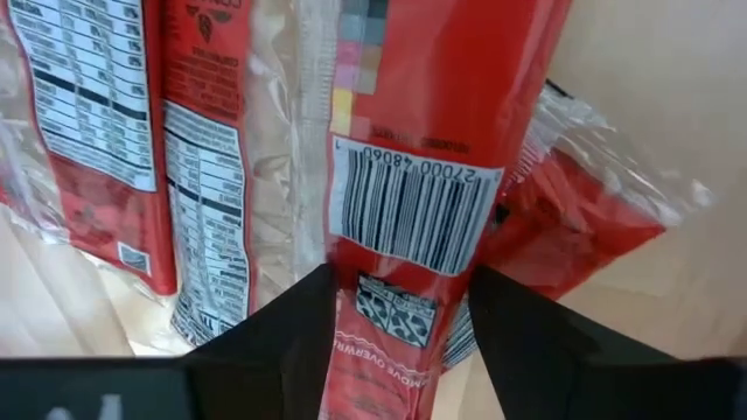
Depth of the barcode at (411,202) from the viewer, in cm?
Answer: 8.5 cm
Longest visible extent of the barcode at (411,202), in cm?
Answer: 3.7 cm
